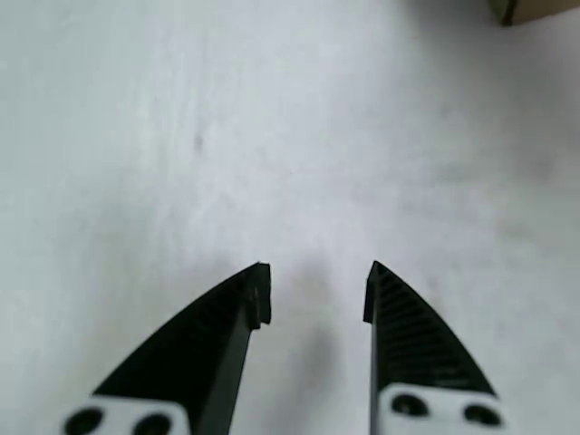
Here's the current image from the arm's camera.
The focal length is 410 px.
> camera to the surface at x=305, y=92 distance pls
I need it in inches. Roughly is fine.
7 in.
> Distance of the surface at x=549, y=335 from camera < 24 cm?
Yes.
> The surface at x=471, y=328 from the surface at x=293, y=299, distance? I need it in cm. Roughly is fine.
6 cm.
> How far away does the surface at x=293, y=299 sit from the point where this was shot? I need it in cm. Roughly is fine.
15 cm.
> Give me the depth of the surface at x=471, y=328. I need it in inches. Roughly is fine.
5 in.
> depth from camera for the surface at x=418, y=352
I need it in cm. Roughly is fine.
9 cm.
